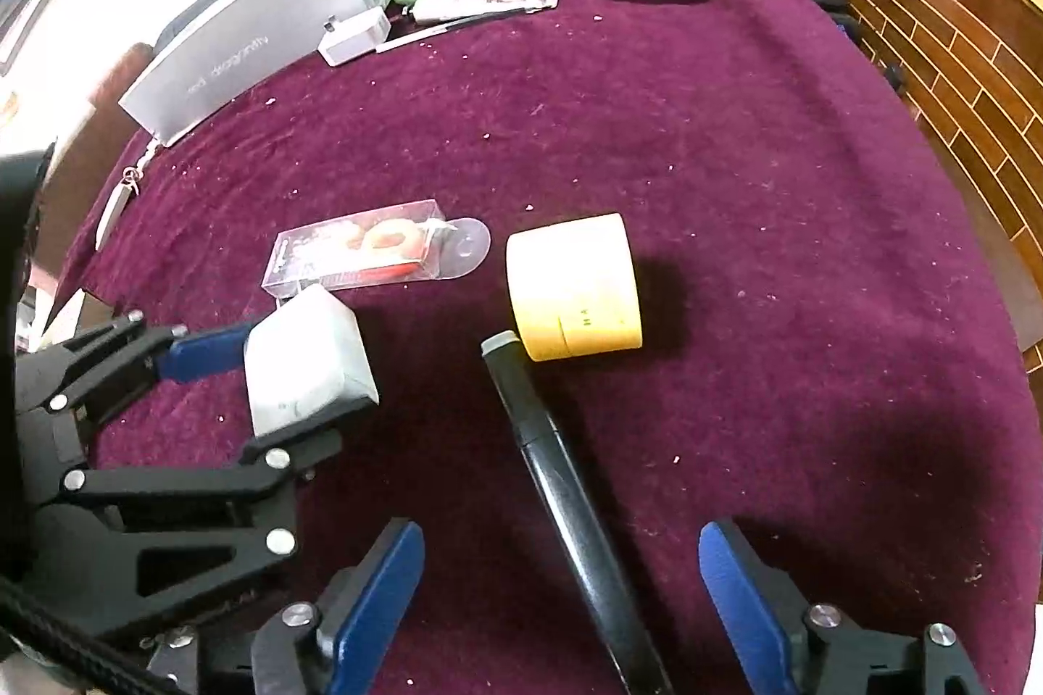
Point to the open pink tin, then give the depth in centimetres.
Open pink tin not found

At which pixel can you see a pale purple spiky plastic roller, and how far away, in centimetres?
Not in view

Give the pixel coordinates of a black marker.
<580, 551>

What's the depth to the yellow tape roll? Give it in centimetres.
11.1

